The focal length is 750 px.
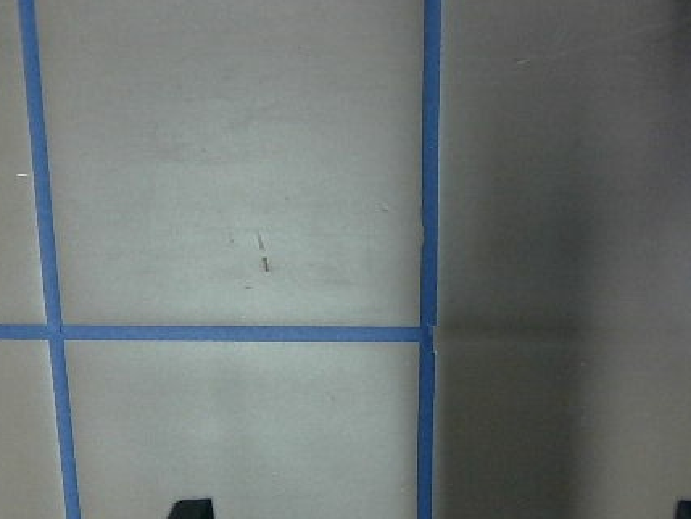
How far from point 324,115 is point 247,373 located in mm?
171

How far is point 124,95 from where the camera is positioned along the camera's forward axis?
0.458m

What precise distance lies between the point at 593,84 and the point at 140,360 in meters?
0.328

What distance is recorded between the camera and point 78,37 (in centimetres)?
45.4

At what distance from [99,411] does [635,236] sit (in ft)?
1.183

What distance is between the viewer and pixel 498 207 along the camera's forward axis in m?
0.449

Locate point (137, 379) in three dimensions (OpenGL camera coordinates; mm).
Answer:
(-136, -79, -490)

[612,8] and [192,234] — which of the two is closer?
[612,8]

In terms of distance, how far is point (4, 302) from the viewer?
48.8 cm

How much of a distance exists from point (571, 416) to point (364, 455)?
0.443 ft

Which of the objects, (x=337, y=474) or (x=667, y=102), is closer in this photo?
(x=667, y=102)

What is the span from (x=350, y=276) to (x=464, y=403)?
0.361 feet

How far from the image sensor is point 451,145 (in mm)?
445

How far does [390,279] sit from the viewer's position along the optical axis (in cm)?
46.3

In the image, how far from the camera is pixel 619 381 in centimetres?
46.1

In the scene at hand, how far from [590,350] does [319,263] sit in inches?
6.98

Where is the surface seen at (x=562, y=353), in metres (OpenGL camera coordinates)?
(0.136, -0.059, -0.461)

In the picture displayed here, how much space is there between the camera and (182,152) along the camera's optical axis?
1.511ft

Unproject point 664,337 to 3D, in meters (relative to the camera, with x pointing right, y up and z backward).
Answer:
(0.197, -0.048, -0.454)

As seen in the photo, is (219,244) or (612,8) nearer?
(612,8)

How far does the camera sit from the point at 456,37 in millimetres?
434
